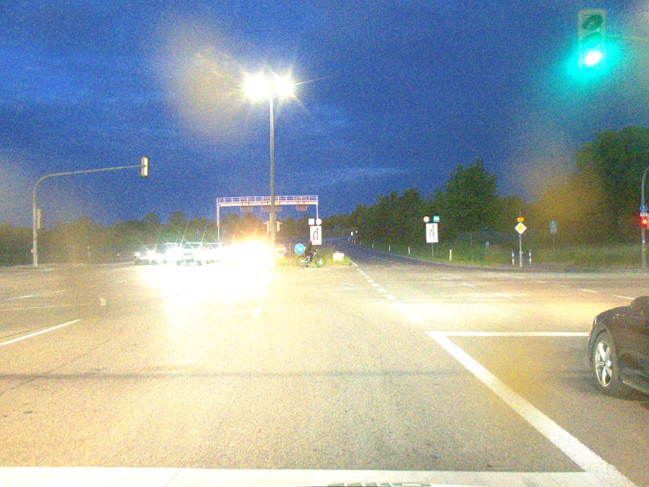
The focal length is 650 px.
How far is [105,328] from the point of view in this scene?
12.2 m

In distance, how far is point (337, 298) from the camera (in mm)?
19568

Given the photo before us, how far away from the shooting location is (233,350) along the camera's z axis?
993 centimetres

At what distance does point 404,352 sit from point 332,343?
128 cm

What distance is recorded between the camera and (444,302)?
18300mm

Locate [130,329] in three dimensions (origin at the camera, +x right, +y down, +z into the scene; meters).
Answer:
(-3.57, 1.51, 12.17)

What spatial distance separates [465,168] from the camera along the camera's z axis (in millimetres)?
69345

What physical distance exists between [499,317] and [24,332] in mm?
9433

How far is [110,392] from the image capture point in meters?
7.05

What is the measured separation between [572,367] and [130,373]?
5546mm

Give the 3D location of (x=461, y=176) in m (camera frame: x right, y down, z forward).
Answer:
(14.57, -6.75, 69.24)

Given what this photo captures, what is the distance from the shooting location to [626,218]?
54.2m

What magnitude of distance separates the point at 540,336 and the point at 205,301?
10200mm

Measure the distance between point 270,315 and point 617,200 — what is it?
4696 centimetres

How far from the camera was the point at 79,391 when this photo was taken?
7.02 meters

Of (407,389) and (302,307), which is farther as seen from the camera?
(302,307)

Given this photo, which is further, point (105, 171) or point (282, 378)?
point (105, 171)

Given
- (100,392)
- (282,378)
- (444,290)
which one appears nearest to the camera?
(100,392)

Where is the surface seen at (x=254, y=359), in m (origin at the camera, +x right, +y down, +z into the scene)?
(-0.97, 1.52, 9.06)

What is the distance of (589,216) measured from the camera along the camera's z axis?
5515cm

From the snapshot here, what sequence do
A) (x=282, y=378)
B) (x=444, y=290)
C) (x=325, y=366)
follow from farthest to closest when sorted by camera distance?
(x=444, y=290)
(x=325, y=366)
(x=282, y=378)

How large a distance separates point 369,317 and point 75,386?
7947 millimetres

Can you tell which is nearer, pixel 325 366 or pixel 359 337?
pixel 325 366
